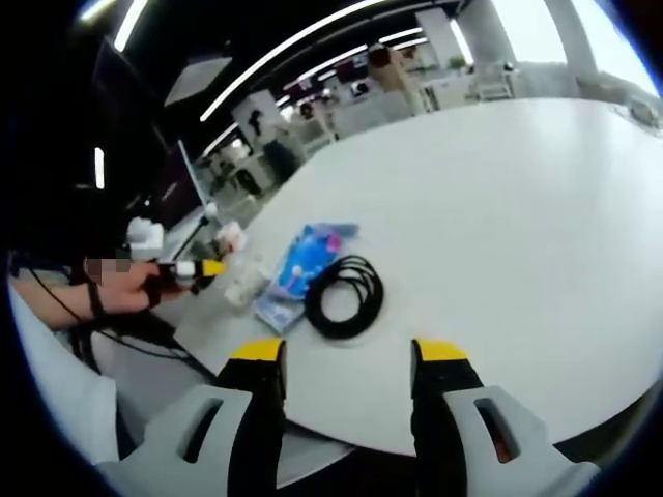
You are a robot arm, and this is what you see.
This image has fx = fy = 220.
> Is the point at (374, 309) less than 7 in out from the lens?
No.
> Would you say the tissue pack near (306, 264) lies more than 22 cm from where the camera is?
Yes.
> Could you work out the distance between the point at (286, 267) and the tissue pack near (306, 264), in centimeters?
~3.3 cm.
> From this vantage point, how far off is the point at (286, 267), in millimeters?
~348 mm.
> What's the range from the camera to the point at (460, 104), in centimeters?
~228.1 cm.
